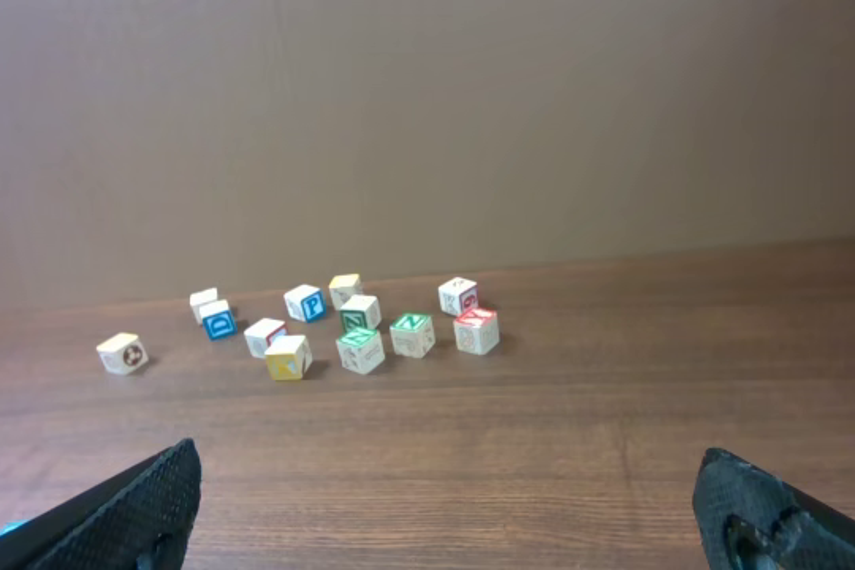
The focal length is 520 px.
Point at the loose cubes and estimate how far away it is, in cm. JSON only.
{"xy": [361, 352], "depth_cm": 45.9}
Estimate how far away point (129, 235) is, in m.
0.668
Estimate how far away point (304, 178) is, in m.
0.614
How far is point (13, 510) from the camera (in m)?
0.369
